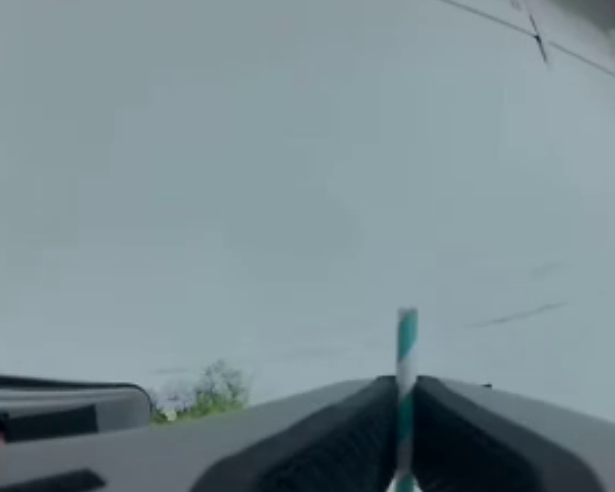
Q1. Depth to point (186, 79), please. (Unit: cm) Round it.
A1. 74 cm

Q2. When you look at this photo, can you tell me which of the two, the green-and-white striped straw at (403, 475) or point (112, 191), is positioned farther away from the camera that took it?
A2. point (112, 191)

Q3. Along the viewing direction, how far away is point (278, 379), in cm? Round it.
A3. 65 cm

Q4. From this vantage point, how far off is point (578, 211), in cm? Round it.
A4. 90 cm

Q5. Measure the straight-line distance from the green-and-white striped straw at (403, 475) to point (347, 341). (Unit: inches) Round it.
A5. 24 in

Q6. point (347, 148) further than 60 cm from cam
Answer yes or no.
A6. yes

